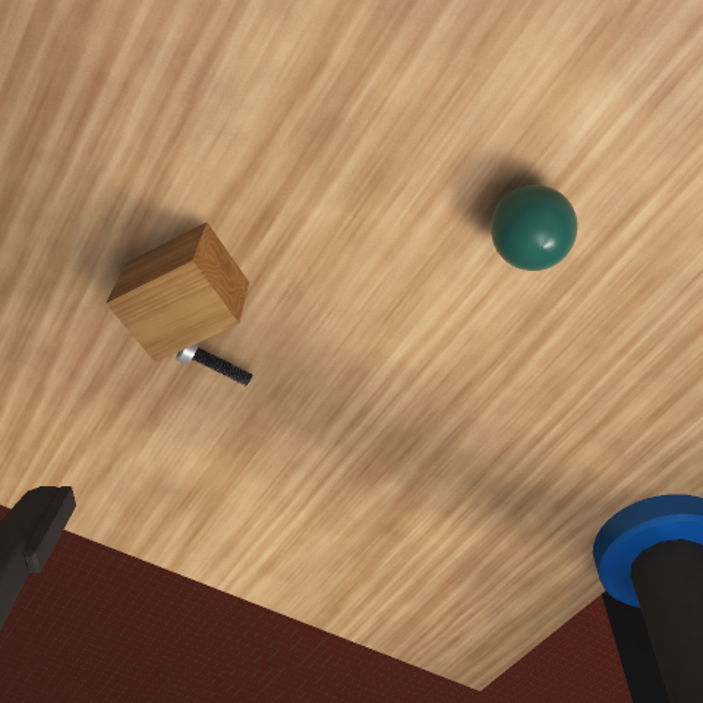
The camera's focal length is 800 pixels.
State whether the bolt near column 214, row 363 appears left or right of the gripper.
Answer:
Left
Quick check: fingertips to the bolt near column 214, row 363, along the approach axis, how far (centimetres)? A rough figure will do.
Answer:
26 centimetres
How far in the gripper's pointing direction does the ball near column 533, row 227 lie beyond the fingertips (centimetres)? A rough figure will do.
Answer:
23 centimetres
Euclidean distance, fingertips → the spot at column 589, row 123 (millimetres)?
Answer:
279 millimetres
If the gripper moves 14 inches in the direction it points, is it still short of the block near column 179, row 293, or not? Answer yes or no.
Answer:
No
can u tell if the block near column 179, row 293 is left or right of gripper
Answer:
Left
